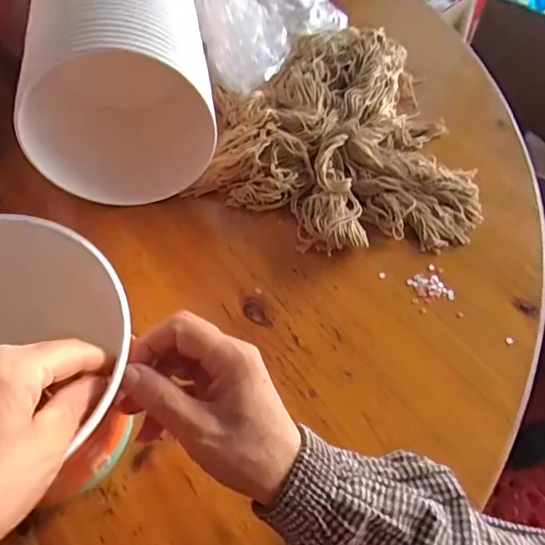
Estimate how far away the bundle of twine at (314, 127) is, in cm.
52.7
